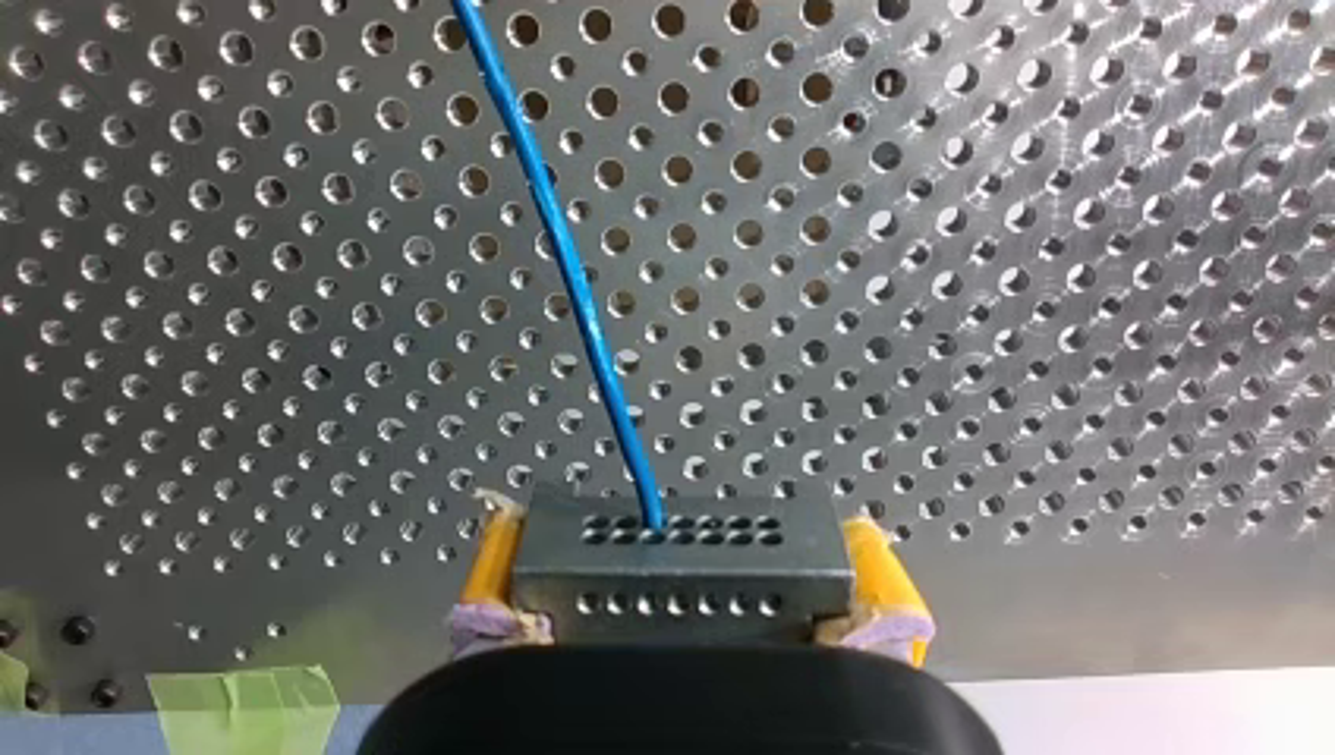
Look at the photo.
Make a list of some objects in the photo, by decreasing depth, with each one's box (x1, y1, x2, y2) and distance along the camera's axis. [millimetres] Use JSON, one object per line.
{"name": "green tape", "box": [148, 667, 340, 755], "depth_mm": 369}
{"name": "green tape", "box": [0, 651, 28, 714], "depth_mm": 359}
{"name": "perforated metal sheet", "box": [0, 0, 1335, 708], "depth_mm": 291}

